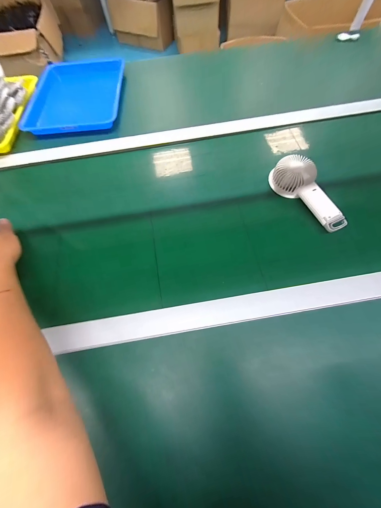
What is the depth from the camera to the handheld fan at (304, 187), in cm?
41.4
